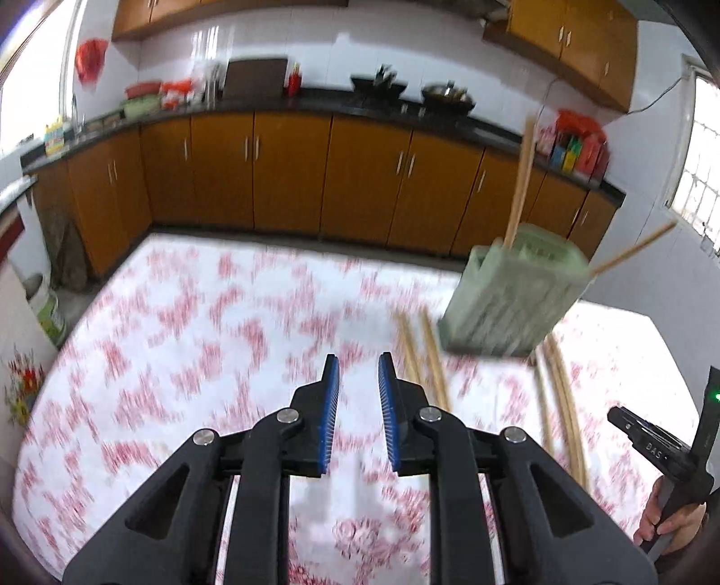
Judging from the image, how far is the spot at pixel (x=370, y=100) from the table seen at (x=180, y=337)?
about 143.9 centimetres
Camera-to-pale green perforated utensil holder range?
about 22.7 centimetres
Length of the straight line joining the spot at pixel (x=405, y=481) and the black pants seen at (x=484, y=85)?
not visible
